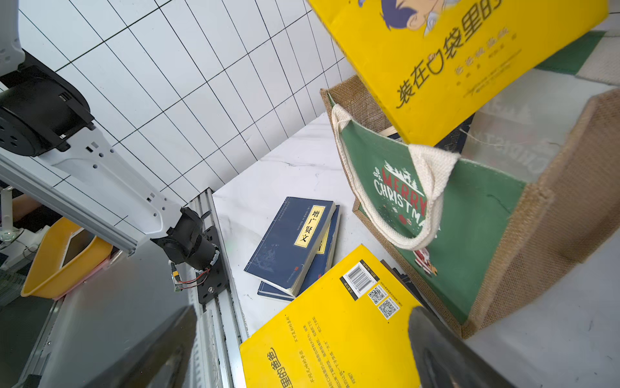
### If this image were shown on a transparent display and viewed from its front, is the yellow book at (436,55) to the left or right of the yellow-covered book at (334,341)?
right

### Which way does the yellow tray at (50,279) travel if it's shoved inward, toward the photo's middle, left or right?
right

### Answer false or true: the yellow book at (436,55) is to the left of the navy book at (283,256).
false

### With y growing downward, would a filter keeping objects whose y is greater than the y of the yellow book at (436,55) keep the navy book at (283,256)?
yes

